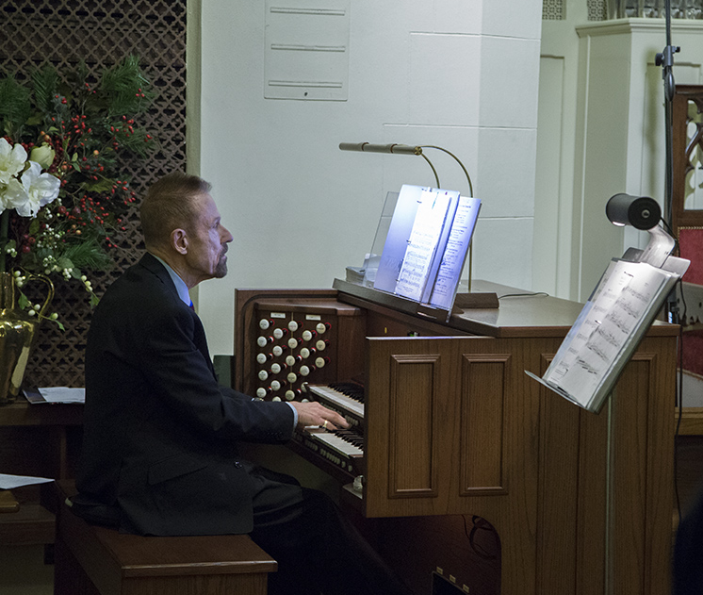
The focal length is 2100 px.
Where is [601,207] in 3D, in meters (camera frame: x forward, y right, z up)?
(10.66, 1.27, 0.45)

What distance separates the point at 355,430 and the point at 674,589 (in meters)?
4.53

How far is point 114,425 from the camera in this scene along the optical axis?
5.27m

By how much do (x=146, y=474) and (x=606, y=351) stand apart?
1.40m

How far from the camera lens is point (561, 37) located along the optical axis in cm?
1071

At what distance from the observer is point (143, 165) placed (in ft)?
24.9

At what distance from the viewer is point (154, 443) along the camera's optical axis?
5.25 m

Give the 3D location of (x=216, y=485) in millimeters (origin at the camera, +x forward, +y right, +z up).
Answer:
(5262, -339, -470)

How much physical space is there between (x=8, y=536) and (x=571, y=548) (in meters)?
2.62

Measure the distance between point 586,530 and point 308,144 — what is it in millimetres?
3010

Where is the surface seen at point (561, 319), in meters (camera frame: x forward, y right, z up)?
(5.41, 0.54, -0.06)

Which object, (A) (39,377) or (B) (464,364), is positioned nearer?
(B) (464,364)

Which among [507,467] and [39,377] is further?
[39,377]

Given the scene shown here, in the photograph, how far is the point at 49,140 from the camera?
693cm

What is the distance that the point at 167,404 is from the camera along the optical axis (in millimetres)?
5267

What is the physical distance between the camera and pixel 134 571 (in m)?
4.70

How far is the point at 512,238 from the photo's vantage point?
826 cm

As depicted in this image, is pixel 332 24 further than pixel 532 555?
Yes

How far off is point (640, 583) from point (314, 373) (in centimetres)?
183

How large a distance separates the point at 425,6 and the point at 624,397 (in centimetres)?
309

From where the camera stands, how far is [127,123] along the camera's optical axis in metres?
7.31
